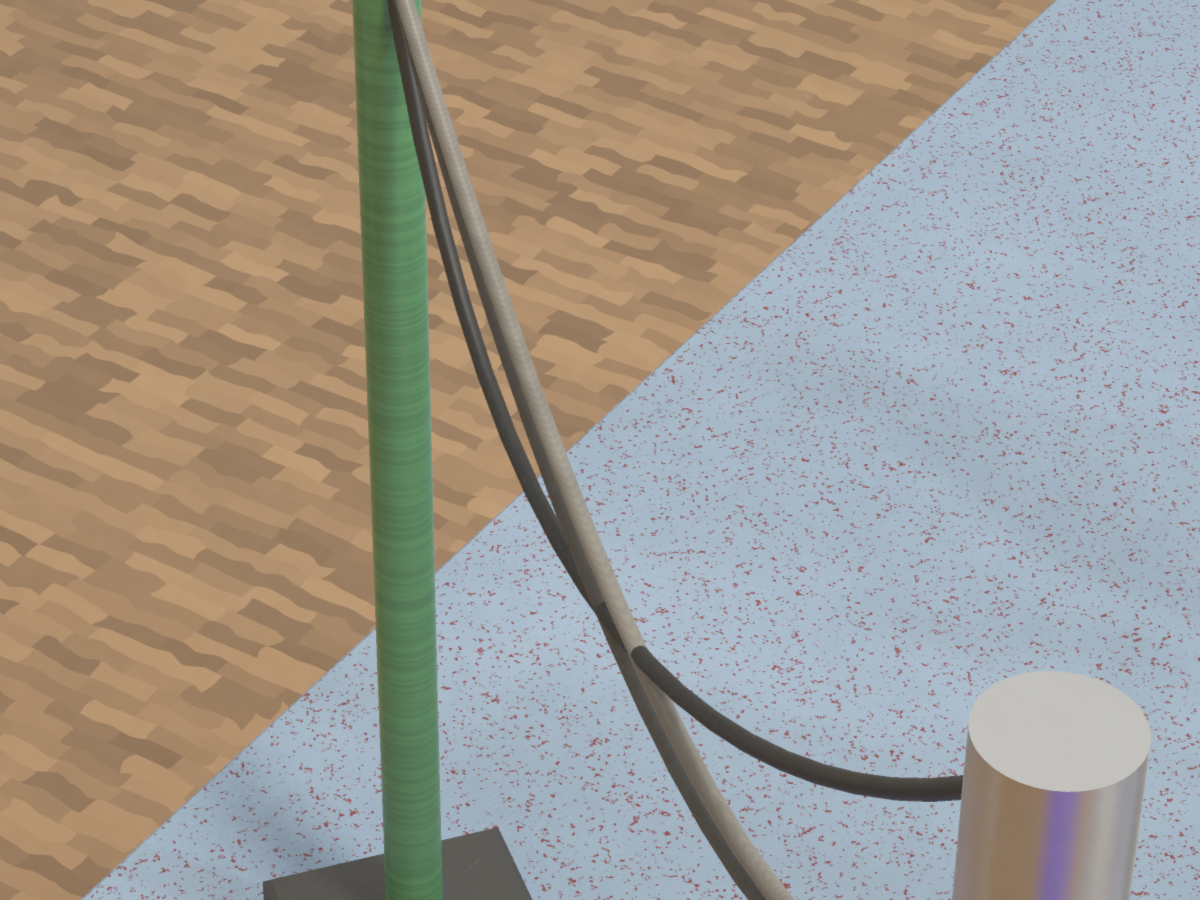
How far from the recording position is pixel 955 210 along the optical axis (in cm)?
127.5

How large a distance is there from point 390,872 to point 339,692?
12.6cm

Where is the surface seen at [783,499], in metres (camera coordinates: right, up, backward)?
(0.058, -0.016, -1.140)

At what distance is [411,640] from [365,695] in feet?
0.562

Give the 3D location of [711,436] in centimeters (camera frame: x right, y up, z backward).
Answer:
(3.6, 0.4, -116.7)

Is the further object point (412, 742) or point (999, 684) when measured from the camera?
point (412, 742)

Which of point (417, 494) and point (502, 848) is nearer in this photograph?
point (417, 494)

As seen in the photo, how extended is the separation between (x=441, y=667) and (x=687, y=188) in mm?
1947

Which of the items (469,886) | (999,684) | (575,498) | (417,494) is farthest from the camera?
(469,886)

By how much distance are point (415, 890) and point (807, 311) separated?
343 millimetres

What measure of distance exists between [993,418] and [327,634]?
140.0 centimetres

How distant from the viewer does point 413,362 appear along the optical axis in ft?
2.772

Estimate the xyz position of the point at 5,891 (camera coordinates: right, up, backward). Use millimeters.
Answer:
(-384, -285, -2322)

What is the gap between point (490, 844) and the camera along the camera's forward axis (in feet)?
3.251

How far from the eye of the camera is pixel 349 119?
3078 millimetres

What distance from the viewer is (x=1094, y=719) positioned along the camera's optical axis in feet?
1.650

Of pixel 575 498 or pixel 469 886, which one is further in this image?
pixel 469 886

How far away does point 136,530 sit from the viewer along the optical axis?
2623mm

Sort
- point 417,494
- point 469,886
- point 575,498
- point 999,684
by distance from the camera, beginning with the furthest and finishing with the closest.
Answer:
point 469,886, point 417,494, point 575,498, point 999,684

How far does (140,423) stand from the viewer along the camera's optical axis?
272.8 cm

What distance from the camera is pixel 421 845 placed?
3.075ft

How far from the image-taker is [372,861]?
98.5 cm

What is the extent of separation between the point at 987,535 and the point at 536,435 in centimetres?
40.9
